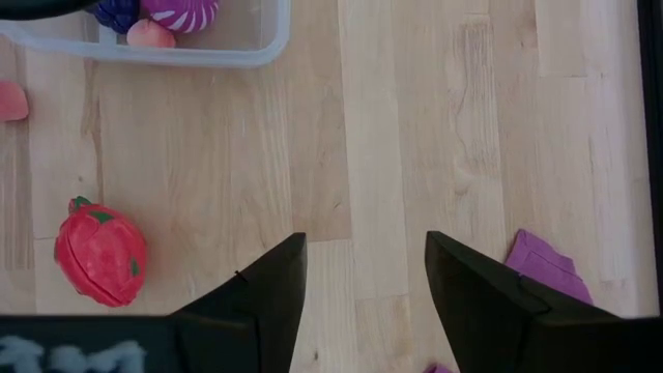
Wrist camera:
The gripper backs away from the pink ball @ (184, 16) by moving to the right.
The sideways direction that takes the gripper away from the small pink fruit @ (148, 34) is right.
